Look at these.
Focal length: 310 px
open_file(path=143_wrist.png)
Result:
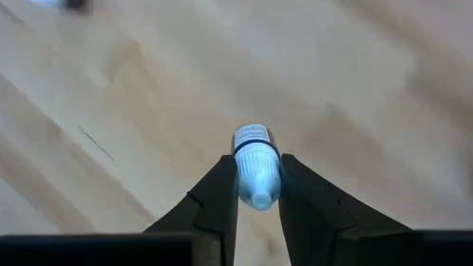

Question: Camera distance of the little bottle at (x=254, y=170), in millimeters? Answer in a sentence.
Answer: From where the picture was taken, the little bottle at (x=254, y=170) is about 96 millimeters away.

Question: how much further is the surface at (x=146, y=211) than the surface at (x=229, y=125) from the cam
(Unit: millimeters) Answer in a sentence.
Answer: The difference in camera distance, the surface at (x=146, y=211) minus the surface at (x=229, y=125), is 31 millimeters.

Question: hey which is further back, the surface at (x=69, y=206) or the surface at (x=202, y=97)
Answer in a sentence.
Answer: Of the surface at (x=69, y=206) and the surface at (x=202, y=97), the one sitting further away is the surface at (x=69, y=206).

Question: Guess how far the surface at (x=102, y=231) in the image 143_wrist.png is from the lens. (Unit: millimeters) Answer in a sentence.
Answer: In camera coordinates, the surface at (x=102, y=231) in the image 143_wrist.png has a depth of 236 millimeters.

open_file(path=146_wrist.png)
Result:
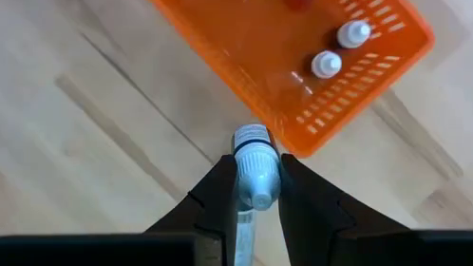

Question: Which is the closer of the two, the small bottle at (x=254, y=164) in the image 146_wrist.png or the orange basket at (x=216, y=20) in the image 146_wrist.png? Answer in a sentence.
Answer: Weighing the small bottle at (x=254, y=164) in the image 146_wrist.png against the orange basket at (x=216, y=20) in the image 146_wrist.png for camera distance, the nearer is the small bottle.

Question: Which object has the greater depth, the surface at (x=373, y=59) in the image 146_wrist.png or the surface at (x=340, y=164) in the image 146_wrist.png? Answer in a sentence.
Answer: Of the surface at (x=373, y=59) in the image 146_wrist.png and the surface at (x=340, y=164) in the image 146_wrist.png, the one with the larger depth is the surface at (x=340, y=164) in the image 146_wrist.png.

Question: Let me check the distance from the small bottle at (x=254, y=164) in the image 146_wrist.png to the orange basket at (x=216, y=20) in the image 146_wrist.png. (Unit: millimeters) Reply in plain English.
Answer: Straight-line distance, the small bottle at (x=254, y=164) in the image 146_wrist.png to the orange basket at (x=216, y=20) in the image 146_wrist.png: 167 millimeters.

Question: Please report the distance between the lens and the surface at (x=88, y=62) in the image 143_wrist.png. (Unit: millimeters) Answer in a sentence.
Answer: The surface at (x=88, y=62) in the image 143_wrist.png sits 210 millimeters from the camera.

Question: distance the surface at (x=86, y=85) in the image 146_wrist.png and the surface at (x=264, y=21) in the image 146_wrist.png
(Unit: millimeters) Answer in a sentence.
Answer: distance from the surface at (x=86, y=85) in the image 146_wrist.png to the surface at (x=264, y=21) in the image 146_wrist.png is roughly 150 millimeters

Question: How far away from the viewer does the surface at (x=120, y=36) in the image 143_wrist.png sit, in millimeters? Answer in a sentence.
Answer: From the lens, the surface at (x=120, y=36) in the image 143_wrist.png is about 199 millimeters away.

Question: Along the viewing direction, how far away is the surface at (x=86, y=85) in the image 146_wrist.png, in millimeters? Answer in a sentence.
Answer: The distance from the camera to the surface at (x=86, y=85) in the image 146_wrist.png comes out to 245 millimeters.

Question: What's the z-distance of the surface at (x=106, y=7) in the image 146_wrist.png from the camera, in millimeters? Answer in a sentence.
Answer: Measured from the camera, the surface at (x=106, y=7) in the image 146_wrist.png is 235 millimeters away.

